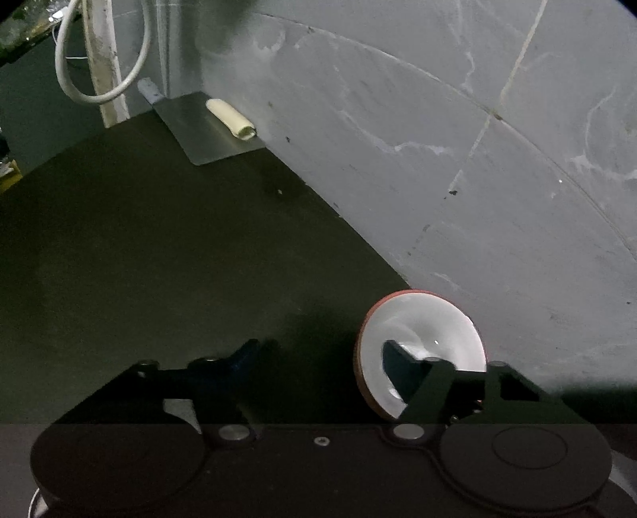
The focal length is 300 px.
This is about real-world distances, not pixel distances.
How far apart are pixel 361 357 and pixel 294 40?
9.35 inches

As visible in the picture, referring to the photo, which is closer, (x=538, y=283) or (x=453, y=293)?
(x=538, y=283)

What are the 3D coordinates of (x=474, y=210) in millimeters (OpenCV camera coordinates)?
(90, -37, 157)

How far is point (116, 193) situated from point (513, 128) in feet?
1.052

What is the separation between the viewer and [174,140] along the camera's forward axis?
0.285 meters

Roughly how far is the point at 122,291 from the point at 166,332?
53 millimetres

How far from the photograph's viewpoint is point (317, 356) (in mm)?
189

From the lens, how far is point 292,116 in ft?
0.791

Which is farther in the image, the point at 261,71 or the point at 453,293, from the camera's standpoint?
the point at 261,71

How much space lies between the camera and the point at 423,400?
0.071m

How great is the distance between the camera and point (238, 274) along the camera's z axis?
0.691ft

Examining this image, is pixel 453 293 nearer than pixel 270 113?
Yes

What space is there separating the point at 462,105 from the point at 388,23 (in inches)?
2.64

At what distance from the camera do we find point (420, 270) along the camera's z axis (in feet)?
0.717

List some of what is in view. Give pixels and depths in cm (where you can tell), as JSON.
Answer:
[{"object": "white cable", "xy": [107, 95]}, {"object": "cream roll", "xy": [231, 118], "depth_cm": 28.9}, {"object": "metal blade", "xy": [207, 132], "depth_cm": 29.1}, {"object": "grey tiled wall", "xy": [438, 159], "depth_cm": 15.8}, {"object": "counter", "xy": [159, 259], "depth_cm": 20.6}]

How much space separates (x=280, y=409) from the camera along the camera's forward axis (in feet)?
0.544

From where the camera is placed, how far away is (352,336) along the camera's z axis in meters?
0.200

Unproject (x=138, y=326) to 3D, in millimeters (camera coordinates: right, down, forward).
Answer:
(-127, 36, 176)
